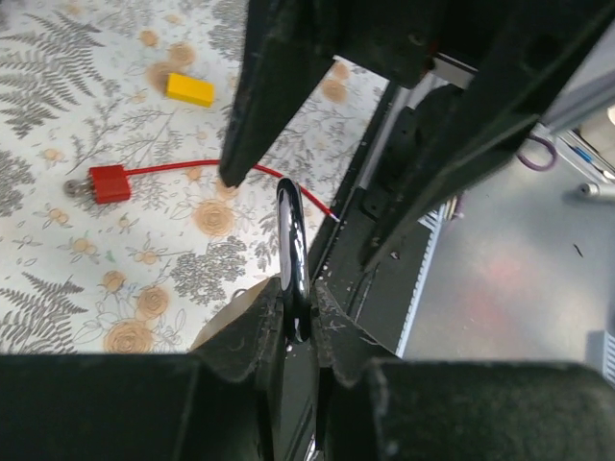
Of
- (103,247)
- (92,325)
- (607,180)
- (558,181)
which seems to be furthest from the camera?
(607,180)

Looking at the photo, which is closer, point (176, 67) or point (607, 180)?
point (176, 67)

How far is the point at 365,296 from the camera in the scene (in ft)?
1.566

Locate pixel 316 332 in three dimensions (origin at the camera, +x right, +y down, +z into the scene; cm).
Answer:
(0.2, 2.4, 9.5)

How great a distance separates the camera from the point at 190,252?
0.411 metres

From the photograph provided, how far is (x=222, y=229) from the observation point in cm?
43.3

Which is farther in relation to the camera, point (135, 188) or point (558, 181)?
point (558, 181)

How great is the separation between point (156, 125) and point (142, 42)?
10.8 cm

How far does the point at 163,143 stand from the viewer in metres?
0.437

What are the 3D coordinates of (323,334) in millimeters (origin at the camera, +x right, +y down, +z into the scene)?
(3, 23, 92)

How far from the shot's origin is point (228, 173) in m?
0.154

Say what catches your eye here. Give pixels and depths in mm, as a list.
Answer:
- shackle (289, 240): 116 mm

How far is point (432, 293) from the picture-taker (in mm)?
521

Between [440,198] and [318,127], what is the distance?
15.98 inches

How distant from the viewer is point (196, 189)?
43.6 centimetres

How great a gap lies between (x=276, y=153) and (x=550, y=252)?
18.25 inches

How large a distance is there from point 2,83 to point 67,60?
2.59 inches

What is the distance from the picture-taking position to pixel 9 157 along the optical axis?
14.52 inches
